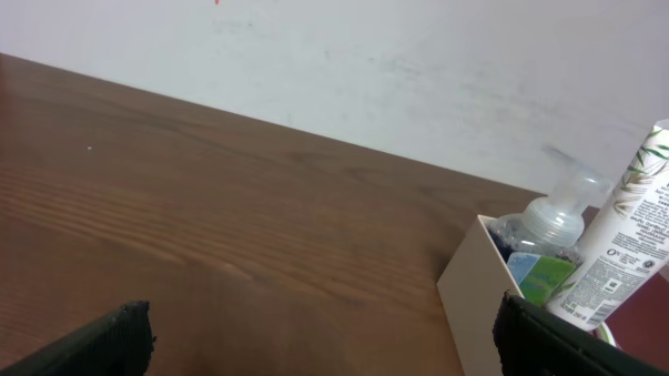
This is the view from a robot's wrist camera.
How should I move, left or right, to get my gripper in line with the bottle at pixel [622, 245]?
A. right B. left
A. right

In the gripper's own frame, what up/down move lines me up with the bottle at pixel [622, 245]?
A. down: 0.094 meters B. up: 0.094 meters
A. down: 0.094 meters

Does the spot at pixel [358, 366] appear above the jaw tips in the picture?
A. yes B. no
B. no

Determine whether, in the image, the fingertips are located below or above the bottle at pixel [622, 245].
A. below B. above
A. below

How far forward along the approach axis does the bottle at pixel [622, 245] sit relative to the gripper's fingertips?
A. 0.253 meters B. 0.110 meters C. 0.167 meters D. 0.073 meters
C. 0.167 meters

